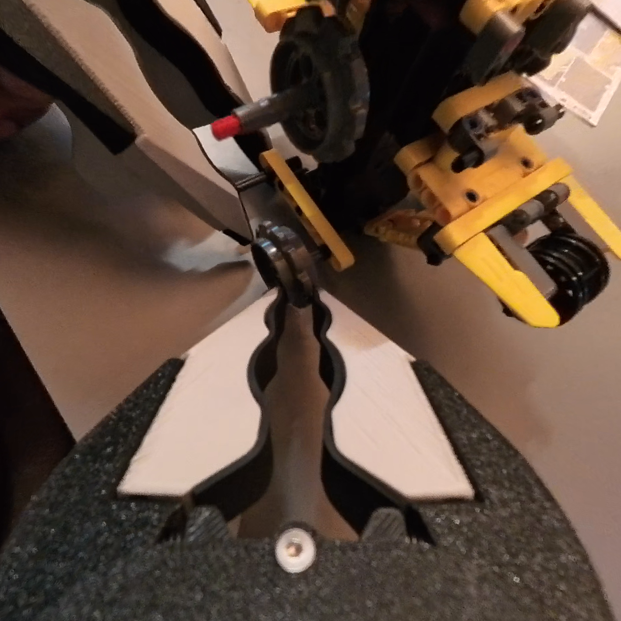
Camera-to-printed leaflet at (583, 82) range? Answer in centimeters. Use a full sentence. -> In this image, the depth of the printed leaflet at (583, 82) is roughly 29.0 cm.
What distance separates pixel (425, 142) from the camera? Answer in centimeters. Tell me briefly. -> The camera is separated from pixel (425, 142) by 12.9 cm.
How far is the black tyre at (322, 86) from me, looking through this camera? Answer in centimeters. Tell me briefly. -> The depth of the black tyre at (322, 86) is 10.2 cm.
